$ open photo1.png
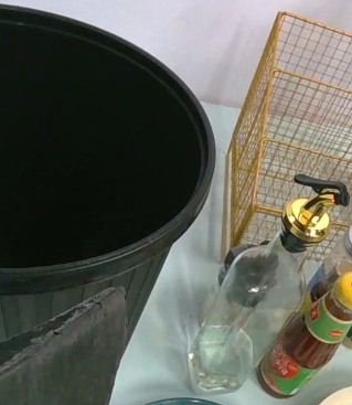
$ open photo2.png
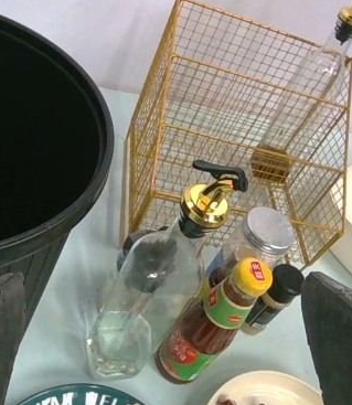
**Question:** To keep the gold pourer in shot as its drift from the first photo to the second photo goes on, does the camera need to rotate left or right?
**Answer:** left

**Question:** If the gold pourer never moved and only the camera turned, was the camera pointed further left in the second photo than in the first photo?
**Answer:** no

